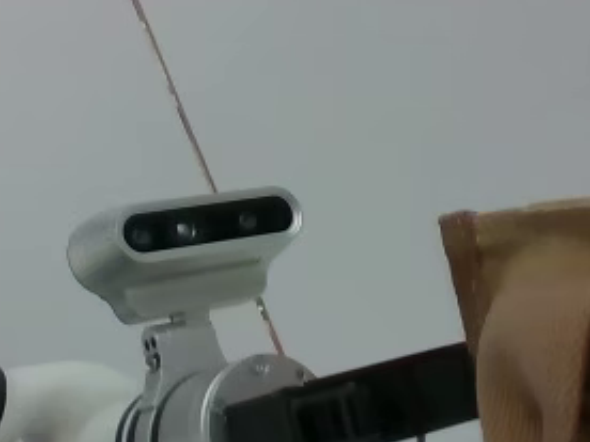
Give me the depth of the surface at [7, 404].
Approximately 59.7 cm
In the actual world, the surface at [276, 43] is how far from the surface at [311, 355]?
Approximately 22.6 cm
distance from camera to the surface at [340, 216]?
Approximately 93.8 cm
